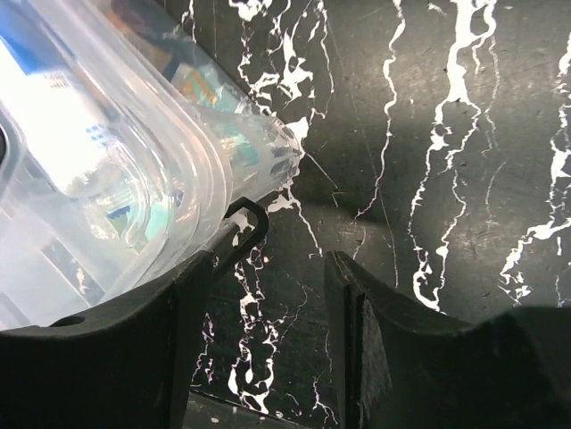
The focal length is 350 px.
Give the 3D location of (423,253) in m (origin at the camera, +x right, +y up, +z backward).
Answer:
(0.090, -0.023, -0.229)

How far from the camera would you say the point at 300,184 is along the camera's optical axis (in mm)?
242

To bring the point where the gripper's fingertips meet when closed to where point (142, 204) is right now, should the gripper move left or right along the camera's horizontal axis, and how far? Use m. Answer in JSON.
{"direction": "left", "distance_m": 0.042}

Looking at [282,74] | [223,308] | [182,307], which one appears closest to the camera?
[182,307]

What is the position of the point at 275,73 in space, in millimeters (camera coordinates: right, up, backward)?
(-7, 94, -228)

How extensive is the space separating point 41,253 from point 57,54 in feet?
0.254

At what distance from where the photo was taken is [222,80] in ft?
0.778

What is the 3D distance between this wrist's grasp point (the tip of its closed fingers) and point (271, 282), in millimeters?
124

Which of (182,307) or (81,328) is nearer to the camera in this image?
(81,328)

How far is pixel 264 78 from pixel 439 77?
10.7cm

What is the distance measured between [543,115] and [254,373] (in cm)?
27.3

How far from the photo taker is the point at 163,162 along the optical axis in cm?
11.7

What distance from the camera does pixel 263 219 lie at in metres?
0.253

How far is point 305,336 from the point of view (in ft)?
0.893

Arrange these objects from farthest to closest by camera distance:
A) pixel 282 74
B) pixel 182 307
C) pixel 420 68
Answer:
pixel 282 74, pixel 420 68, pixel 182 307

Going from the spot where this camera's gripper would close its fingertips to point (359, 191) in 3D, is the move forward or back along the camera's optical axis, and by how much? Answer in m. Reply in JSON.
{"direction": "forward", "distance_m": 0.082}

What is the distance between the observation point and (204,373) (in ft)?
1.030

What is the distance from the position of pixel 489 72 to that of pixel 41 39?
21.2cm

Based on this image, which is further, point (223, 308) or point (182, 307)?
point (223, 308)

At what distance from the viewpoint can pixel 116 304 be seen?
86mm

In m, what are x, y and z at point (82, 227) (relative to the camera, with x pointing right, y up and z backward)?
(-0.077, -0.004, -0.132)

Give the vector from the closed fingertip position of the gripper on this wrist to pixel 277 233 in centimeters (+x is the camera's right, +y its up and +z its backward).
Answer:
(0.1, 0.5, -10.8)

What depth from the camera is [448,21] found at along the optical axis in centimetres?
19.2

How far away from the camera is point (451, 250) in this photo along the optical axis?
0.223 metres

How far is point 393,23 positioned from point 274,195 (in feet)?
0.422

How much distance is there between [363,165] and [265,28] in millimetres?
108
